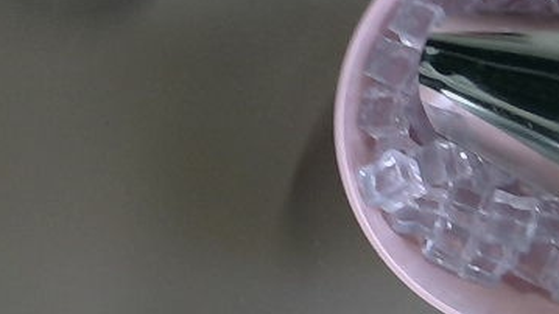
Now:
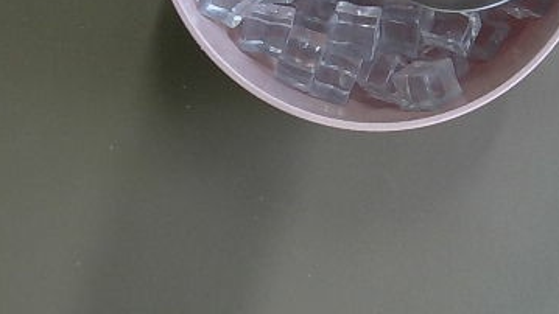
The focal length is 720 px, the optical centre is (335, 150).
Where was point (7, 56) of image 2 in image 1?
[141, 207]
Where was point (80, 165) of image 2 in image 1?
out of view
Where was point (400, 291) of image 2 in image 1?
out of view
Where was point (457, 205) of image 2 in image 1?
out of view
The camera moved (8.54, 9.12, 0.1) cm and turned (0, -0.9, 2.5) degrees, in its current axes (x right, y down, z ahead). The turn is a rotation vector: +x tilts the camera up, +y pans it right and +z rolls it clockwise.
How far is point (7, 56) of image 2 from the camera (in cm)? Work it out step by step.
Same point in image 1: (141, 207)
Lens distortion: small
With the camera's turn undone = (141, 207) rotated by (0, 0.9, -2.5) degrees = (156, 215)
Disparity in y = 215 - 56 = 159 px
Pixels from centre = 215 - 150 = 65 px
Depth = (focal length * move down - pixels from centre * move ahead) / disparity = (720 * 9.12 - 65 * 0.1) / 159 = (6566.4 - 6.5) / 159 = 6559.9 / 159 = 41.3 cm
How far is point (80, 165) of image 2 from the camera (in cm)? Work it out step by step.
Same point in image 1: out of view, so can't triangulate
Estimated depth: about 41.1 cm
